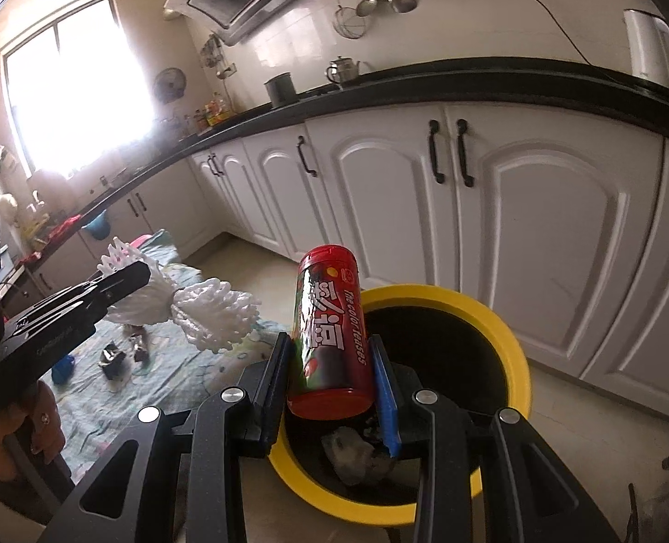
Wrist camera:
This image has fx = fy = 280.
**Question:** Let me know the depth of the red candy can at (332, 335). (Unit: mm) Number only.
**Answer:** 110

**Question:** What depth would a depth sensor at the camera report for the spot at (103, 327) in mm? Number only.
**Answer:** 392

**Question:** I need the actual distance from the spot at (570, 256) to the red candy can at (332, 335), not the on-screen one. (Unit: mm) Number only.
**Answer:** 510

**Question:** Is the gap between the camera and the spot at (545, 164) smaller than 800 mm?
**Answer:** yes

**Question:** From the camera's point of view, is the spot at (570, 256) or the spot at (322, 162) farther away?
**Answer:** spot at (322, 162)

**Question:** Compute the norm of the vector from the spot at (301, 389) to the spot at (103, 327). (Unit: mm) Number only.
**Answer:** 520

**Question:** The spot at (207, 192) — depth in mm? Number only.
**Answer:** 1598

